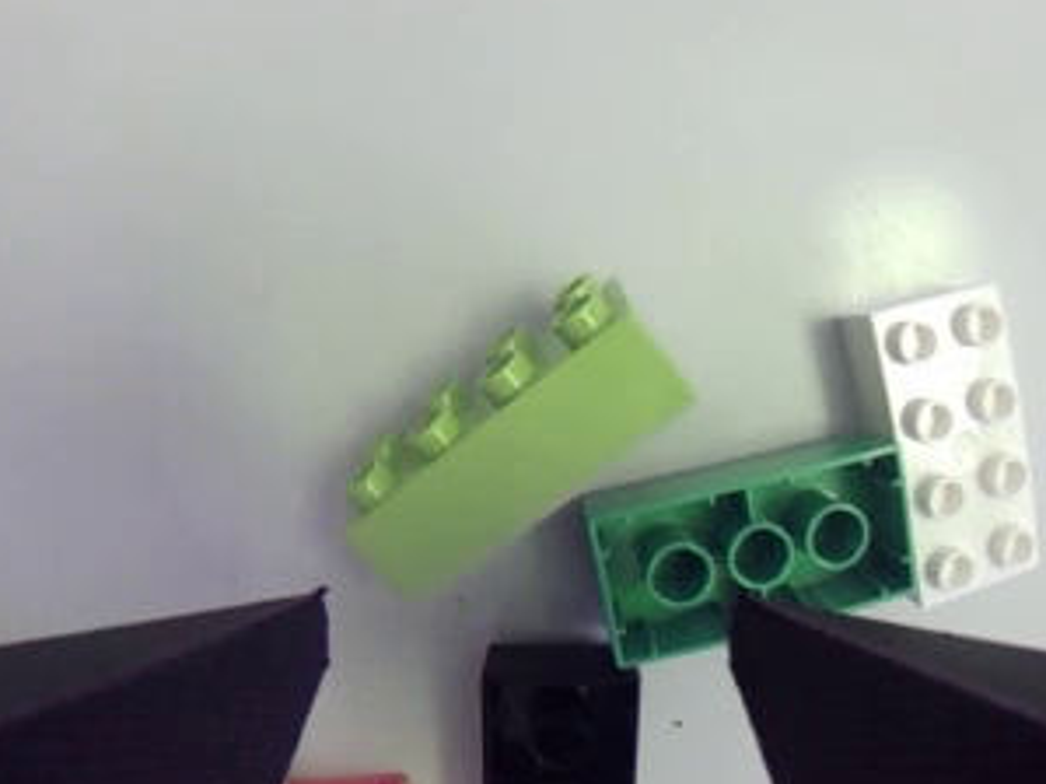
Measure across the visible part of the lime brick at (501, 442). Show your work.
Real size ≈ 6.5 cm
Opposite edges: (358, 552), (647, 331)
Apparent size = √((647 - 358)² + (552 - 331)²) = 364 px
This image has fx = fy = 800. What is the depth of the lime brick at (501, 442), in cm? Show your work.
Depth = focal length · real size / apparent size = 800 · 6.5 / 364 = 14.3 cm
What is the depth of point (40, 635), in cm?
17.5
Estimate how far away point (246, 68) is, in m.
0.16
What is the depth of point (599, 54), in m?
0.16
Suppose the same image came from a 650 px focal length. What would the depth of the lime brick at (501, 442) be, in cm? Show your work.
Depth = focal length · real size / apparent size = 650 · 6.5 / 364 = 11.6 cm
